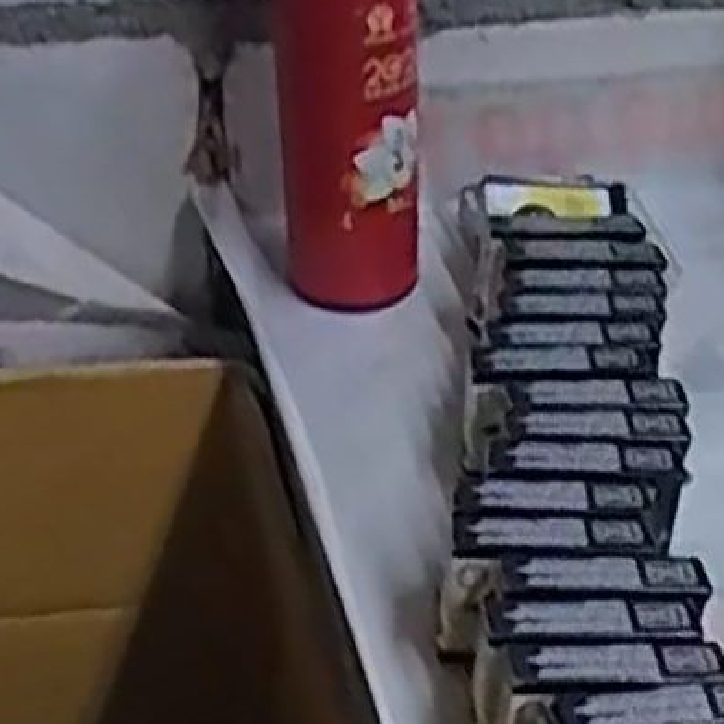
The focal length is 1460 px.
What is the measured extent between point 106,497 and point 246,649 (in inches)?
5.86

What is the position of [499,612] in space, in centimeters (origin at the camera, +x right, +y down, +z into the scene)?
(4.6, 8.3, 48.1)

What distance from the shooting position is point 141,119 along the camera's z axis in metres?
0.774

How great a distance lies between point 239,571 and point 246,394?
127 mm

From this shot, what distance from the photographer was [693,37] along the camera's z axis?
2.667 feet

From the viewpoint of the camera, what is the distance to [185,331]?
0.798m

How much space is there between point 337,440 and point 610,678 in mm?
207

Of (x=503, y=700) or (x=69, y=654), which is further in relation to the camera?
(x=69, y=654)

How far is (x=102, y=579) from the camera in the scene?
0.788m

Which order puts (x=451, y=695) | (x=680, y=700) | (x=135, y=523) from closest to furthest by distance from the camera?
(x=680, y=700)
(x=451, y=695)
(x=135, y=523)

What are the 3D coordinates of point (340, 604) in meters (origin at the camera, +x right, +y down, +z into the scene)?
(-0.008, 0.092, 0.553)

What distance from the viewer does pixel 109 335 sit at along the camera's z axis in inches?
30.36

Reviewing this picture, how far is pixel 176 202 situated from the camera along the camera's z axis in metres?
0.813

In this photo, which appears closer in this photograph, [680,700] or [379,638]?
[680,700]

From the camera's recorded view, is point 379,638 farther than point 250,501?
No

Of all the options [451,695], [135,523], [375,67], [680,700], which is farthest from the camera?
[135,523]

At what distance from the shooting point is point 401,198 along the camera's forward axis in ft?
2.352

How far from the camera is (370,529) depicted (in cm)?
58.7

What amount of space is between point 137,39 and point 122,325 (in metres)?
0.140

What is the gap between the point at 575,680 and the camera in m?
0.451

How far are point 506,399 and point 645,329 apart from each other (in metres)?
0.082

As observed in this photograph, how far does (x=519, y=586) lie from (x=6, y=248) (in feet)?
1.220

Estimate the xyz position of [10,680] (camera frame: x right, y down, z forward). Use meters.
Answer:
(-0.195, 0.177, 0.811)
